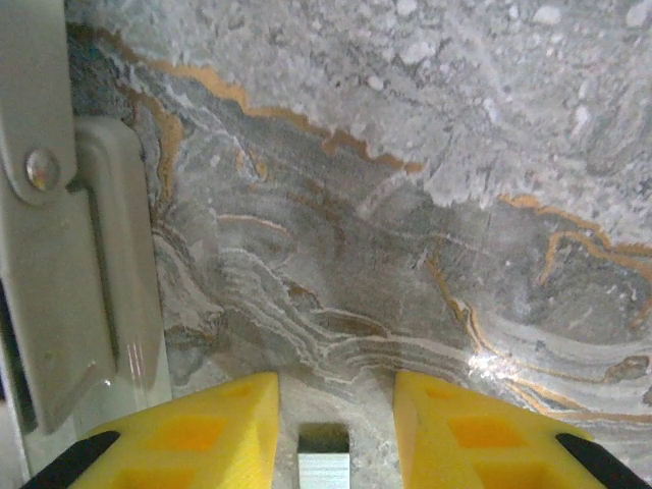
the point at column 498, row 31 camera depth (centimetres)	6.9
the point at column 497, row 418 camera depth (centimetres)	6.9
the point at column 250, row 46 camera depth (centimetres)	7.0
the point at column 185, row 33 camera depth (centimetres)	7.0
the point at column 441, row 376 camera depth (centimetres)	9.2
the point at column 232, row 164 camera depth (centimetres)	7.7
